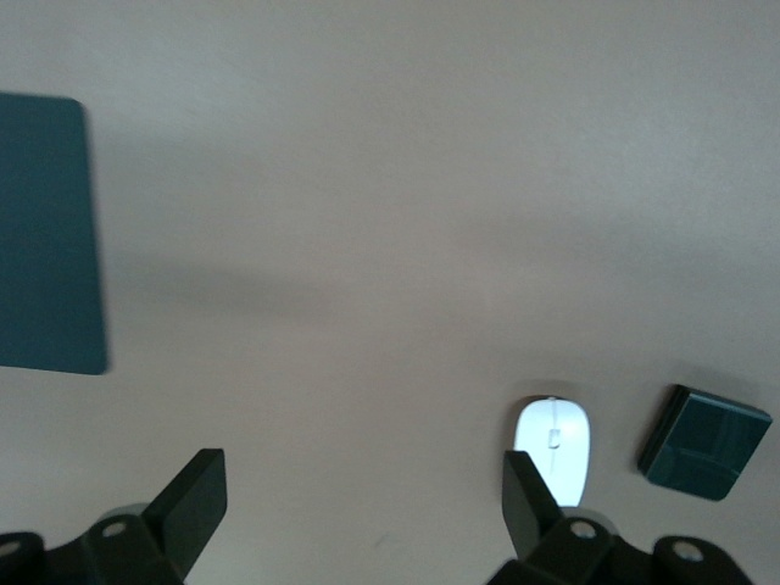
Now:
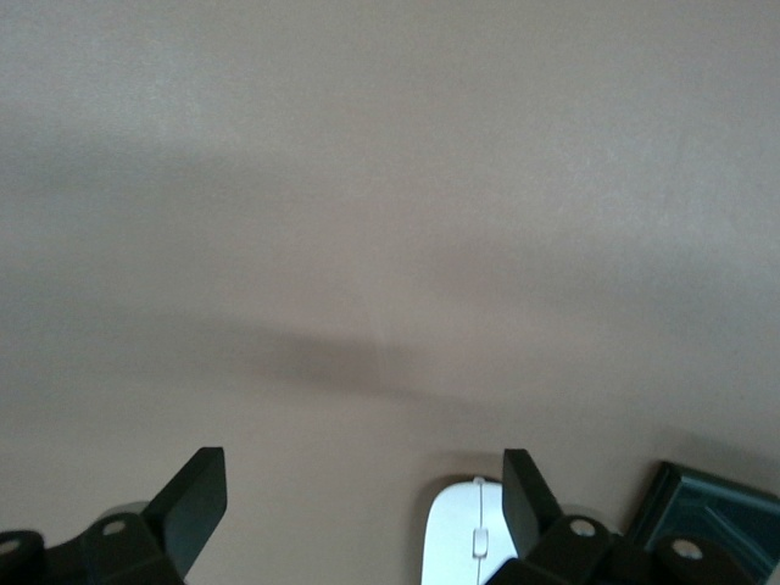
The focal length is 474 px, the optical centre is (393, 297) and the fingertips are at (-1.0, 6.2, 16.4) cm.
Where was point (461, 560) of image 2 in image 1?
[541, 449]
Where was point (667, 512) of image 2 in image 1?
[679, 417]
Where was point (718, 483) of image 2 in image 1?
[716, 398]
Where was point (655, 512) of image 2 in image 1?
[671, 418]
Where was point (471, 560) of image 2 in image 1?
[547, 449]
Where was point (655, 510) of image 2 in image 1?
[671, 416]
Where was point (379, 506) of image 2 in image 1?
[483, 417]
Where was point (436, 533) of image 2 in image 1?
[524, 432]
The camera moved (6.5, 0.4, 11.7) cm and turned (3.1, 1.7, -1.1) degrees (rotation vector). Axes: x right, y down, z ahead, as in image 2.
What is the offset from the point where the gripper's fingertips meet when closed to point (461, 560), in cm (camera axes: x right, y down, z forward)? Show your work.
Same point in image 1: (541, 449)
Lens distortion: small
With the camera's turn undone = (541, 449) rotated by (-3.1, -1.7, 1.1) degrees = (525, 479)
Disparity in y = 479 − 560 = -81 px
Pixels from centre = 479 − 297 = 182 px
Depth = (focal length × move down − pixels from centre × move ahead) / disparity = (474 × 0.4 − 182 × 11.7) / (-81) = (189.6 − 2129.4) / (-81) = -1939.8 / (-81) = 23.9 cm
Right of the camera = (x − centre x) × depth / focal length = (461 − 393) × 23.9 / 474 = 3.4 cm
Down from the camera = (y − centre y) × depth / focal length = (560 − 297) × 23.9 / 474 = 13.3 cm
Offset = (right, down, depth) − fingertips = (3.4, 13.3, 23.9) − (-1.0, 6.2, 16.4) = (4.4, 7.1, 7.5) cm
Between the fingers? no
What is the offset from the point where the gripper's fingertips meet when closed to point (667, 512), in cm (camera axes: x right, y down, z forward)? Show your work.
Same point in image 1: (679, 417)
Lens distortion: small
With the camera's turn undone = (679, 417) rotated by (-3.1, -1.7, 1.1) degrees = (662, 448)
Disparity in y = 448 − 512 = -64 px
Pixels from centre = 448 − 297 = 151 px
Depth = (focal length × move down − pixels from centre × move ahead) / disparity = (474 × 0.4 − 151 × 11.7) / (-64) = (189.6 − 1766.7) / (-64) = -1577.1 / (-64) = 24.6 cm
Right of the camera ≈ 14.3 cm
Down from the camera ≈ 11.3 cm
Offset = (right, down, depth) − fingertips = (14.3, 11.3, 24.6) − (-1.0, 6.2, 16.4) = (15.3, 5.1, 8.2) cm
Between the fingers? no
